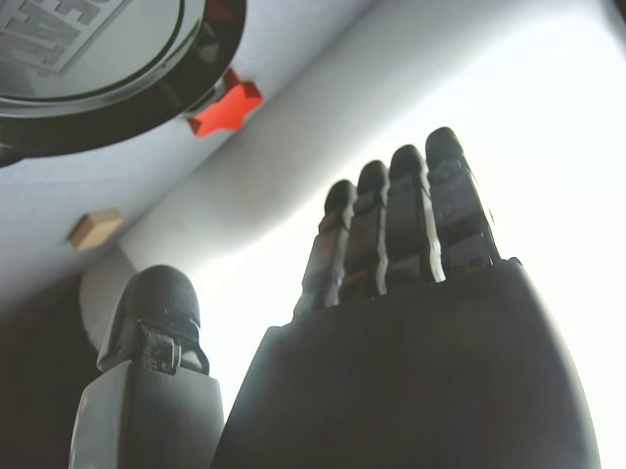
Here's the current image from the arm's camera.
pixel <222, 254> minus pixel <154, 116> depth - 15.9 cm
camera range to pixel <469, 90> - 23.6 cm
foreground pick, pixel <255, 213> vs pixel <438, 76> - Pixel <438, 76>
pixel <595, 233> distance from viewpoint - 24.5 cm
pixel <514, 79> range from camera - 22.8 cm
